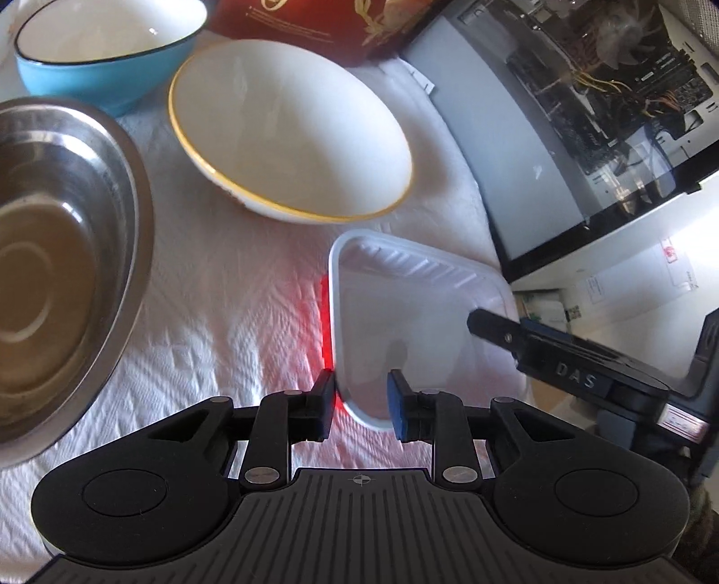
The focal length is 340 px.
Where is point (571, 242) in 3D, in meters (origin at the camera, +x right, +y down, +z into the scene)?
(0.175, -0.045, 0.236)

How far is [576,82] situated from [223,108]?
296mm

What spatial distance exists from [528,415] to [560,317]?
37.8cm

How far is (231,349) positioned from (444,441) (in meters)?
0.12

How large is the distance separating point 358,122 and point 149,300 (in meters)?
0.18

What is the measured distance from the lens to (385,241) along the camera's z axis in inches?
7.87

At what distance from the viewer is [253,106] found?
0.618 feet

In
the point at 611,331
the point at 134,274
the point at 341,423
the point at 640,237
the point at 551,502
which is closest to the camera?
the point at 551,502

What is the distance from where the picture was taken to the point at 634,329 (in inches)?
13.26

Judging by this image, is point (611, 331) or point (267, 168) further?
point (611, 331)

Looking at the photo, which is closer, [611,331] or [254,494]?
[254,494]

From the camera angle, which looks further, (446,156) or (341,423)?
(446,156)

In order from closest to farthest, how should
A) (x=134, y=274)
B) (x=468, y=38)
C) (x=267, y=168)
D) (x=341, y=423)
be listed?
(x=134, y=274) → (x=341, y=423) → (x=267, y=168) → (x=468, y=38)

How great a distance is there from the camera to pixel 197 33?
0.14 metres

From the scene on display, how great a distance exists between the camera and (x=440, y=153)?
31.2 cm

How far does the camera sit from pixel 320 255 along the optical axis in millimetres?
221

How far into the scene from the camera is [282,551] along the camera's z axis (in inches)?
1.60

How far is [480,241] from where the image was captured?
0.29 meters

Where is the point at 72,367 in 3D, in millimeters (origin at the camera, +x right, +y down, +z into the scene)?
(-132, 32, 111)

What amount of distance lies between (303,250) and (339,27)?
0.827 ft

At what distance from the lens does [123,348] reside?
96mm

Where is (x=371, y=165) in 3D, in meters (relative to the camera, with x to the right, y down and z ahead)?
(0.009, -0.089, 0.215)

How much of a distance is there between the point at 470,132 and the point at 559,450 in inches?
13.10
